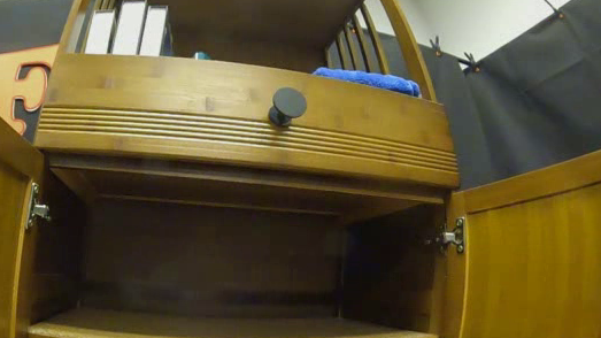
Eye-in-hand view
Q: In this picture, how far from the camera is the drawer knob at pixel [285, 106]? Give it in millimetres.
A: The camera is separated from the drawer knob at pixel [285, 106] by 411 mm.
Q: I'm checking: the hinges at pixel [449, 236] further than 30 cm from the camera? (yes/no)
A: Yes
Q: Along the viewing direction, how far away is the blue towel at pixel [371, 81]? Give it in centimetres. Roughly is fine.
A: The blue towel at pixel [371, 81] lies at roughly 55 cm from the camera.
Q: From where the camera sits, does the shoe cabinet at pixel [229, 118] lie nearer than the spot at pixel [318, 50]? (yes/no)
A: Yes
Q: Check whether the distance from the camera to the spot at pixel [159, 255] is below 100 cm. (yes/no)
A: Yes
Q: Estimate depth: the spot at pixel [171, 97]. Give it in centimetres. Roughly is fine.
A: In camera coordinates, the spot at pixel [171, 97] has a depth of 40 cm.
